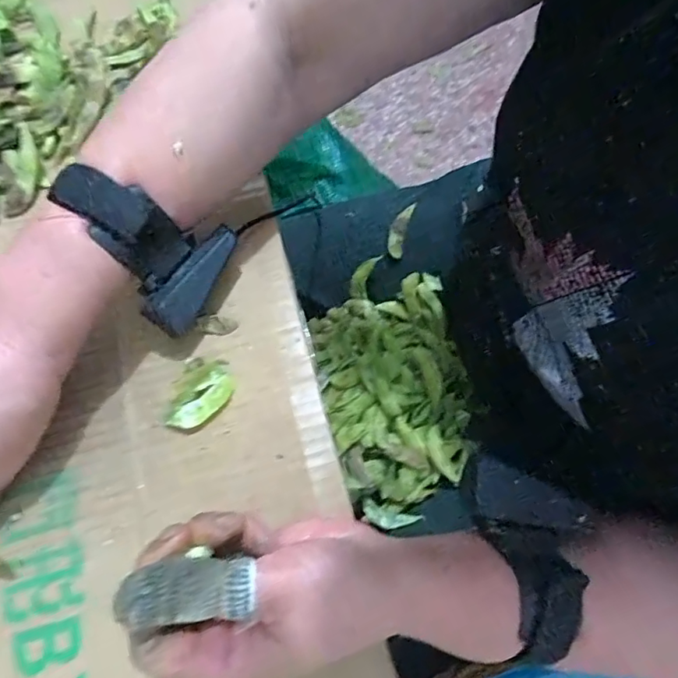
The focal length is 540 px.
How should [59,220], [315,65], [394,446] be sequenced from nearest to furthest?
[59,220] < [315,65] < [394,446]

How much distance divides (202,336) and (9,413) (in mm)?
114

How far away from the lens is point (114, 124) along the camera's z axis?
10.87 inches

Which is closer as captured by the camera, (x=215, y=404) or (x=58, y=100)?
(x=215, y=404)

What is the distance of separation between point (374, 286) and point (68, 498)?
1.191 ft

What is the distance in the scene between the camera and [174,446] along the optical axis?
1.042 ft

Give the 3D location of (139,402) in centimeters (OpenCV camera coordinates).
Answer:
(-12.2, 3.9, 32.9)

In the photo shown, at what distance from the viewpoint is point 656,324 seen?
0.36 meters

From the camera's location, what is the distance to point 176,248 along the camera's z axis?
310mm

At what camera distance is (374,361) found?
0.52 metres

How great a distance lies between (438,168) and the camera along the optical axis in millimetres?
1244

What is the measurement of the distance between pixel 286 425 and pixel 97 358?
0.13 metres

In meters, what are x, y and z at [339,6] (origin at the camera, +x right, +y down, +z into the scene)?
(0.000, -0.169, 0.274)

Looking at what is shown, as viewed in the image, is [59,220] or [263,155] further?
[263,155]

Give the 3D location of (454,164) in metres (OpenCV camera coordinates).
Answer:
(0.268, -0.403, 1.243)

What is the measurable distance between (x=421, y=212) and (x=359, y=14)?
0.973 ft

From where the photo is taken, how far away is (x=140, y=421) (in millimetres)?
324

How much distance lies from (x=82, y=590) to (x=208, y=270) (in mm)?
192

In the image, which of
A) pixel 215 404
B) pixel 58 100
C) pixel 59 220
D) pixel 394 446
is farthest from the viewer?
pixel 394 446

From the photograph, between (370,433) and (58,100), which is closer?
(58,100)

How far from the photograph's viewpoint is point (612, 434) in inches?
13.92

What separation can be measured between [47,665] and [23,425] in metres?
0.13

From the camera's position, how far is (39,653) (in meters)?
0.28
